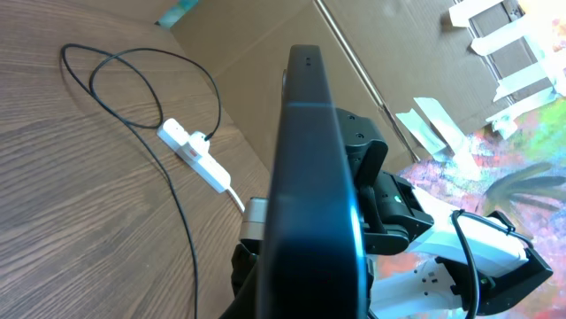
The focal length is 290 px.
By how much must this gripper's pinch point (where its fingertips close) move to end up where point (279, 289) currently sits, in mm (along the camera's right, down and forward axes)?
(0, -13, -49)

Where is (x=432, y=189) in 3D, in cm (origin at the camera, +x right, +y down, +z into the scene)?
(49.7, 9.7, 95.3)

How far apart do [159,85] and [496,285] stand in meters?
0.772

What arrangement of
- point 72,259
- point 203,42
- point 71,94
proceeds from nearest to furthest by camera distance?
point 72,259 → point 71,94 → point 203,42

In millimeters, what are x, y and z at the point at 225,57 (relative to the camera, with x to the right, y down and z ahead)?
(-190, -337, 940)

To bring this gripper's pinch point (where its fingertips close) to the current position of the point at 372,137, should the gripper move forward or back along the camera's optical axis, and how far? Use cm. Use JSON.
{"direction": "forward", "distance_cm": 13.3}

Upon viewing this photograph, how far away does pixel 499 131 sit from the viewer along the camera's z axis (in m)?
0.861

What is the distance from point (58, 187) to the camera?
0.383 metres

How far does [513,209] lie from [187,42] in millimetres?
1202

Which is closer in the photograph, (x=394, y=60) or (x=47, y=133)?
(x=47, y=133)

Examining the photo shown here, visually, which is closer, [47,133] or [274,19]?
[47,133]

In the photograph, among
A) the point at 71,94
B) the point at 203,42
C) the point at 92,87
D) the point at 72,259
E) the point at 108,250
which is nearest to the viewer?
the point at 72,259

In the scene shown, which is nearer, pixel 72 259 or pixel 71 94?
pixel 72 259

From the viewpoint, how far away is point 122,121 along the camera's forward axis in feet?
1.788

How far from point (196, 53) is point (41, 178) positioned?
2.291ft

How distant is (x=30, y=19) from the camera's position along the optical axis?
1.611 ft

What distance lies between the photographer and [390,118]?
0.902 meters

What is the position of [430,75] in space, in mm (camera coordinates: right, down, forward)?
(433, -249, 846)

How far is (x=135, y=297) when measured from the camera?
39.2 centimetres

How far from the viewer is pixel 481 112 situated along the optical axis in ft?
2.794

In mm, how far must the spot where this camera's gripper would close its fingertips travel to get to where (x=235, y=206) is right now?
643

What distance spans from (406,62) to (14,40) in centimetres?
88.5

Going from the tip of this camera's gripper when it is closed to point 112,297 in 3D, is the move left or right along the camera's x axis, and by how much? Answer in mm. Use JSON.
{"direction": "left", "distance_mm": 220}

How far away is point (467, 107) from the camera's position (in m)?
0.855

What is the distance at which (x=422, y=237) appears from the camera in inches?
11.73

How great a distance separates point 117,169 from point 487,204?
1.062 m

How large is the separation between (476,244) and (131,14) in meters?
0.915
